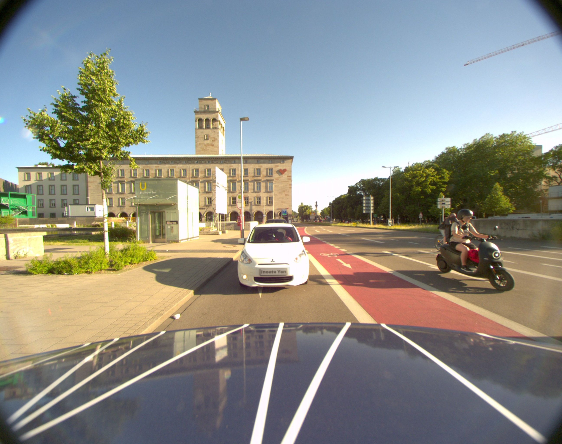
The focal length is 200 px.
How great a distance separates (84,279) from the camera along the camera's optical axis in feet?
17.8

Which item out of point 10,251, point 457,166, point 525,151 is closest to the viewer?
point 10,251

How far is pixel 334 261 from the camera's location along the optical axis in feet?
25.4

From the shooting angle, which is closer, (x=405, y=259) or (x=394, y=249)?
(x=405, y=259)

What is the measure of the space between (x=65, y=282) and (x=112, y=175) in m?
3.59

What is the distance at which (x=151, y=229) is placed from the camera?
13.1 metres

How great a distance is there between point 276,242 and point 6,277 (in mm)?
7610

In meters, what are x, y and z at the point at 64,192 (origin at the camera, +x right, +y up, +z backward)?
(-66.53, 9.64, -60.21)

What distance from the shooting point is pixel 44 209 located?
6014 cm

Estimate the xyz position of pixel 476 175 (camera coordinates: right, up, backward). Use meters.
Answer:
(51.96, 12.86, -52.76)

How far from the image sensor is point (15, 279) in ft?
17.7

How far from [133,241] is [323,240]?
46.7ft

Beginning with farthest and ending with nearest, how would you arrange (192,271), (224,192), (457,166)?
1. (457,166)
2. (224,192)
3. (192,271)

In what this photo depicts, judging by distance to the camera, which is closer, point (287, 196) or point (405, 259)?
point (405, 259)

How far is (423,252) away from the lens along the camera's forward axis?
29.3ft

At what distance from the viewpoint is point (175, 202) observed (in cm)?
1292

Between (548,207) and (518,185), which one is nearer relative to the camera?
(548,207)

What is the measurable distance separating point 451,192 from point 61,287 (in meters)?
82.7

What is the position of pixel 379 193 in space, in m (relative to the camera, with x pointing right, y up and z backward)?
(38.14, 11.98, -77.51)

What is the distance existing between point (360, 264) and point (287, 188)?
51.9 meters

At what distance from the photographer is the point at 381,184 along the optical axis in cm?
7290

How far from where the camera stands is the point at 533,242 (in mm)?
10309

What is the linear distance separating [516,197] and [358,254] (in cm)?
7096
